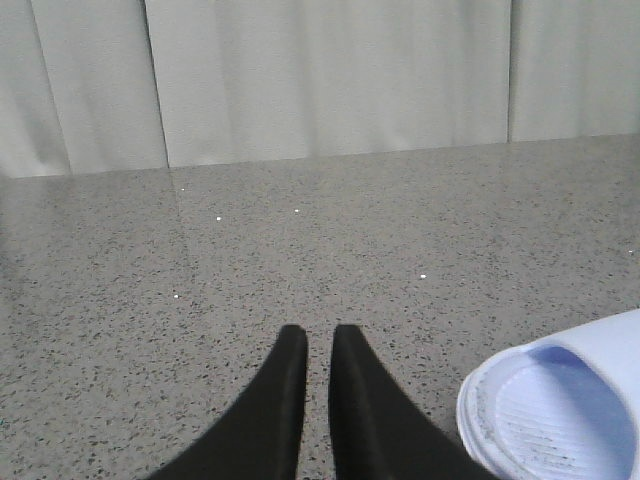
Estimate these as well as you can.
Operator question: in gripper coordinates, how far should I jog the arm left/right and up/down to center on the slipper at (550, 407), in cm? right 9.1 centimeters / down 6.5 centimeters
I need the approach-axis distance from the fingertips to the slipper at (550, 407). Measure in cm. 5.8 centimeters
